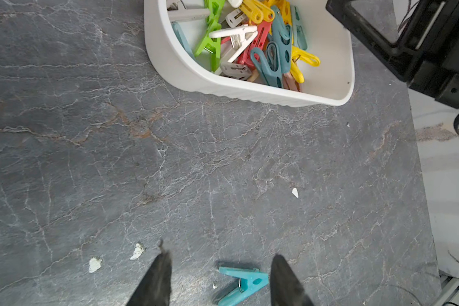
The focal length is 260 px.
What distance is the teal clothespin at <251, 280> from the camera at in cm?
23.7 cm
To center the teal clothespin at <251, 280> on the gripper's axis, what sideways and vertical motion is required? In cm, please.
right 3.1 cm / down 14.3 cm
